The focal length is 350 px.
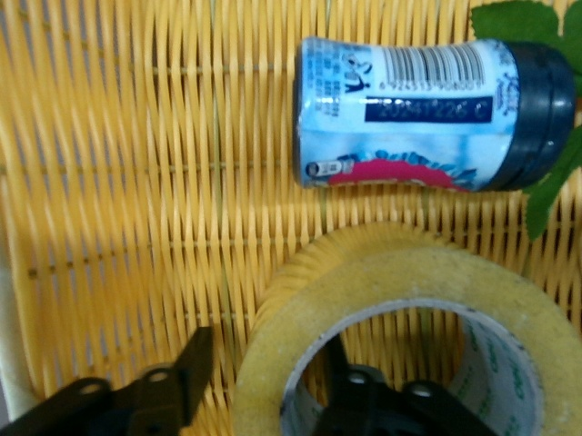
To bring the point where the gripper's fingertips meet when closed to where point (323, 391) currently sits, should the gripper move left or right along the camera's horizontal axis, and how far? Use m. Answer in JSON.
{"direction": "right", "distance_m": 0.025}

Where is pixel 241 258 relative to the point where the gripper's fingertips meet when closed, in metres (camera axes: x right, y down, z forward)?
(-0.012, -0.043, -0.011)

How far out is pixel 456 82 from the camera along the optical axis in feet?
0.319

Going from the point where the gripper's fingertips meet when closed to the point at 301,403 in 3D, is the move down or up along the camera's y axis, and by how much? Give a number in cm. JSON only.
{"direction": "down", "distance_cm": 1.8}

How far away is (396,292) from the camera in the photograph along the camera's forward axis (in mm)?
102

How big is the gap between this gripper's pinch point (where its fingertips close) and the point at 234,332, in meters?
0.018

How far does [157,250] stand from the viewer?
0.154 metres

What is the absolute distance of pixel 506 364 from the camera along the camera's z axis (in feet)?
0.397

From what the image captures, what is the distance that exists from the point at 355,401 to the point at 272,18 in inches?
5.44

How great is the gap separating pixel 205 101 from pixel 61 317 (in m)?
0.095

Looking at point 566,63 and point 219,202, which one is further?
point 219,202

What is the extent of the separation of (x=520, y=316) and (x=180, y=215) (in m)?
0.129

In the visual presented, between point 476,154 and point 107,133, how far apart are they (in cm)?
12.9

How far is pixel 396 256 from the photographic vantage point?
10.1cm

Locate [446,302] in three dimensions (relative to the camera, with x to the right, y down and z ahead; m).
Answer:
(0.045, 0.024, 0.102)

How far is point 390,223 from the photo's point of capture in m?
0.140

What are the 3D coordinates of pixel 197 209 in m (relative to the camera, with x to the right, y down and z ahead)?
(-0.041, -0.004, 0.151)

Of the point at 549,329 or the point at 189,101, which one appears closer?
the point at 549,329

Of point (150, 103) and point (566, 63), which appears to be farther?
point (150, 103)

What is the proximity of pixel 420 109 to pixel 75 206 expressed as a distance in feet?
0.384

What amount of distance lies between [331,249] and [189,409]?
0.250 ft

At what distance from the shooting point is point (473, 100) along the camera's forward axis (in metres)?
0.097

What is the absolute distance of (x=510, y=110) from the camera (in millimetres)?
95

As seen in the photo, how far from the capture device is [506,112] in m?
0.095

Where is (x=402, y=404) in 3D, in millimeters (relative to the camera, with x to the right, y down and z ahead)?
(33, 57, 107)
